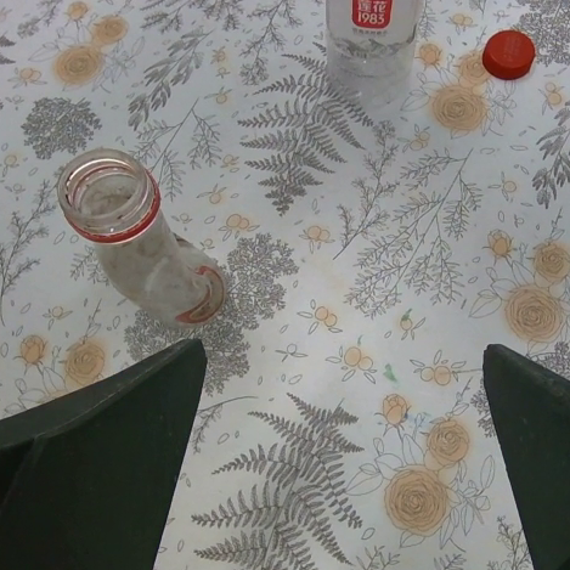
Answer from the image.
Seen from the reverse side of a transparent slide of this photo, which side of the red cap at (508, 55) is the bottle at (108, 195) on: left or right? Right.
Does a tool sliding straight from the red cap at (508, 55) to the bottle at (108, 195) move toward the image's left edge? Yes.
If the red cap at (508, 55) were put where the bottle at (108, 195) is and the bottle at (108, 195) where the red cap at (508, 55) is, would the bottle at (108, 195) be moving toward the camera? No.
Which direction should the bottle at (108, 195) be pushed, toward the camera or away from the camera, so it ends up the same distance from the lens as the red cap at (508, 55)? Away from the camera.
